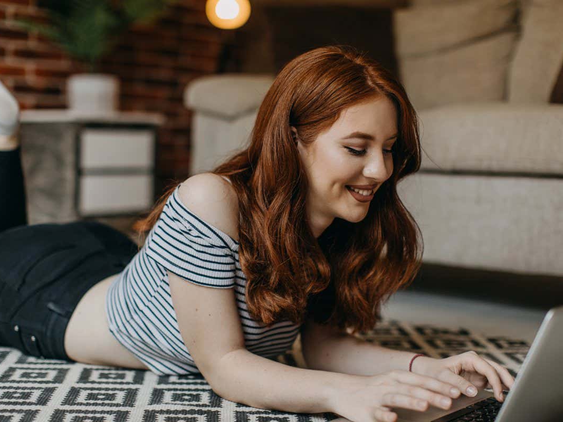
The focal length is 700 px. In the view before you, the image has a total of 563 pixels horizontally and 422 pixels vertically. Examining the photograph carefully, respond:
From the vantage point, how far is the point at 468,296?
2179 millimetres

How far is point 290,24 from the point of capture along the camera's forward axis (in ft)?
8.83

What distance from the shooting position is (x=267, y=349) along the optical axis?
1.20 m

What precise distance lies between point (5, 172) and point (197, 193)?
0.76 meters

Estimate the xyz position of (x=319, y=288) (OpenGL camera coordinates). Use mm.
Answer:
(61, -125, -1120)

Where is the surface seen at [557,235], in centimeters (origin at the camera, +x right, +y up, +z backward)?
(66, -6, -167)

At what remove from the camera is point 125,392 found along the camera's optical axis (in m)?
1.12

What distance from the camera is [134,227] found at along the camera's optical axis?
50.4 inches

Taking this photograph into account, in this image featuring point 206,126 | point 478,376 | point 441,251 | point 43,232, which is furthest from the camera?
point 206,126

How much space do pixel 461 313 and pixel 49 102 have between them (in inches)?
90.8

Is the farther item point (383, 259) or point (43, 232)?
point (43, 232)

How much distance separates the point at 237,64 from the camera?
4.14 m

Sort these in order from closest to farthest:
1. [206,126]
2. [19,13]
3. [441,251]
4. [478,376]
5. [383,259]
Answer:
[478,376]
[383,259]
[441,251]
[206,126]
[19,13]

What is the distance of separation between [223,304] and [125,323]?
249 millimetres

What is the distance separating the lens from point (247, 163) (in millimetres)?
1135

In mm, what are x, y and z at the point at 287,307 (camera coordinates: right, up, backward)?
(10, -150, -1081)

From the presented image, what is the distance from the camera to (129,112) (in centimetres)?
375

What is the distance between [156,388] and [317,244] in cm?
36

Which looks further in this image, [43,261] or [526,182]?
[526,182]

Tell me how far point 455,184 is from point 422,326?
0.39 meters

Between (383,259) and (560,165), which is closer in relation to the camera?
(383,259)

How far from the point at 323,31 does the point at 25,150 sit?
1.38 metres

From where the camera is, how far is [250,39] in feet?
12.9
